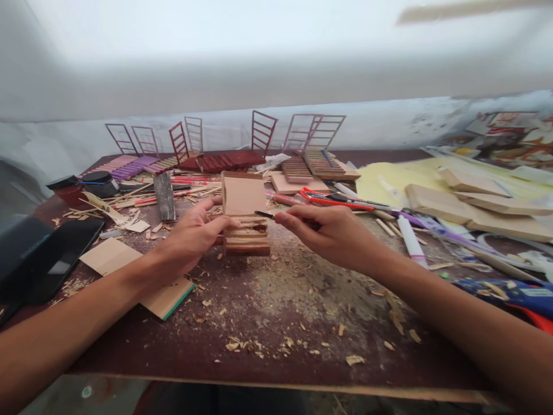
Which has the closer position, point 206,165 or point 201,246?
point 201,246

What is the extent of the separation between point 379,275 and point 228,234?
160 mm

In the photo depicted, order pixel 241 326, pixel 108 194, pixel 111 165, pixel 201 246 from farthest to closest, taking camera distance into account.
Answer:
pixel 111 165 > pixel 108 194 > pixel 241 326 > pixel 201 246

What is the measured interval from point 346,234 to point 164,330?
0.238 metres

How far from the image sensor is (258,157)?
45.8 cm

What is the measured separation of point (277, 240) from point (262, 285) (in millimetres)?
94

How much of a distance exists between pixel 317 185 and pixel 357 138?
0.351 meters

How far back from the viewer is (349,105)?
57.5 cm

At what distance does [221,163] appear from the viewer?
1.387 ft

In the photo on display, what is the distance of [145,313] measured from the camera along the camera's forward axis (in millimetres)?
182

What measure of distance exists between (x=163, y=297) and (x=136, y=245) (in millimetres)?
121

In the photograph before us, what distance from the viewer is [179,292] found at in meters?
0.198

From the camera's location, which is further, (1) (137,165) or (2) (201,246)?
(1) (137,165)

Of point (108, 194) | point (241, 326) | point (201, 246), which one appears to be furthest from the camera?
point (108, 194)

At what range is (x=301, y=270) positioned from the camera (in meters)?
0.281

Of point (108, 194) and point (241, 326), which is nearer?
point (241, 326)

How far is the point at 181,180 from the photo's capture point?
384mm

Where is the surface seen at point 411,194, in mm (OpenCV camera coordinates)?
(233, -33, 441)

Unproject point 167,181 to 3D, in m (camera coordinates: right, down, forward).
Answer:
(-0.222, -0.073, 0.341)

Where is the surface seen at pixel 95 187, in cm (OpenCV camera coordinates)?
(-36.9, -5.7, 29.5)

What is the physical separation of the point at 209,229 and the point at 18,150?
856 millimetres

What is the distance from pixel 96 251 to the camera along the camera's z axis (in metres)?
0.207

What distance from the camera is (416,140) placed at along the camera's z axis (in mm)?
732
